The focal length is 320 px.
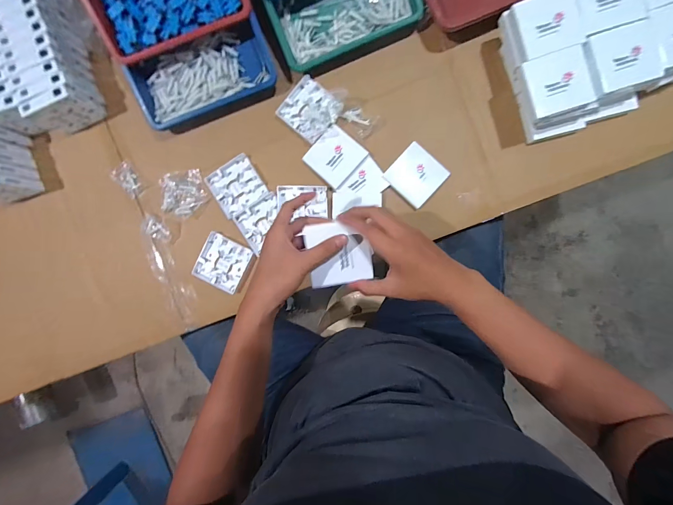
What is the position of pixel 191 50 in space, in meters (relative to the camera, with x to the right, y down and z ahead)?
(-0.254, -0.353, 0.559)

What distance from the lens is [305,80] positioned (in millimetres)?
564

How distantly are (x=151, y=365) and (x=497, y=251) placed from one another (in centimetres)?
136.6

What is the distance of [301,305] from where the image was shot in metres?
1.201

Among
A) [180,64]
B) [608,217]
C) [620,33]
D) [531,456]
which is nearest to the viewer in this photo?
[531,456]

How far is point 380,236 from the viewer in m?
0.393

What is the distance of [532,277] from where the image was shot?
1.281 m

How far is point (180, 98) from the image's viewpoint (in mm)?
575

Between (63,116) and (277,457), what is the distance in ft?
2.151

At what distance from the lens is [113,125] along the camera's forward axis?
0.600 meters

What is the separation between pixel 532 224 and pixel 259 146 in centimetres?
114.5

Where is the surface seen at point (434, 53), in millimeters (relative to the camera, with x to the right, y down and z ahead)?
(169, -344, 553)

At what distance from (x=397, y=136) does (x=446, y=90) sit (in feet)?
0.366

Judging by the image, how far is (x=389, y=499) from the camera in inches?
8.83

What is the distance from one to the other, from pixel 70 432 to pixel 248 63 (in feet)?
5.911

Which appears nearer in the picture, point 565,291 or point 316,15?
point 316,15

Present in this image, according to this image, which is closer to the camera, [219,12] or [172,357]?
[219,12]

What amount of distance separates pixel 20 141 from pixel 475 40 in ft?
2.725

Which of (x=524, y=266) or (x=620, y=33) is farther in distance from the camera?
(x=524, y=266)

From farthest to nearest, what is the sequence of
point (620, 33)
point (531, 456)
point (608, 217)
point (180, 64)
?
point (608, 217) → point (180, 64) → point (620, 33) → point (531, 456)

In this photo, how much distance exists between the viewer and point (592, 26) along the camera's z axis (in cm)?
46.1

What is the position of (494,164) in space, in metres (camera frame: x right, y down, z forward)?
(0.279, -0.156, 0.565)

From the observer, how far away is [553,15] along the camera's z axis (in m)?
0.464
